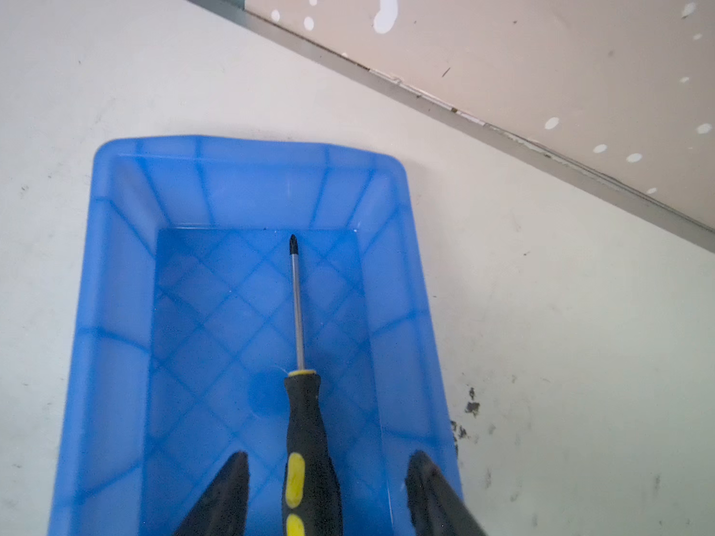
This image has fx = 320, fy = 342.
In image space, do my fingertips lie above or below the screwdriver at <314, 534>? Above.
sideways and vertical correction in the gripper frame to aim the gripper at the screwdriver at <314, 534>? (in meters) 0.005 m to the left, 0.060 m down.
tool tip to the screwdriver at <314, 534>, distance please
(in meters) Approximately 0.062 m.
